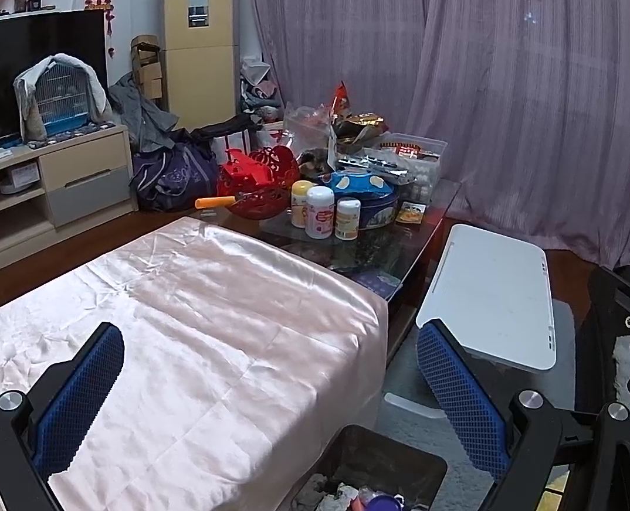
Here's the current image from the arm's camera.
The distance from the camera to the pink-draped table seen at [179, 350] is 48.3 centimetres.
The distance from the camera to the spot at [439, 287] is 86.6 centimetres.
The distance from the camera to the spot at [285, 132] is 102.6 centimetres.
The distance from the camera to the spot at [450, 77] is 158.4 centimetres.
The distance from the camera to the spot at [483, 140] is 164.7 centimetres.
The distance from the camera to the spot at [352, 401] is 54.7 centimetres.
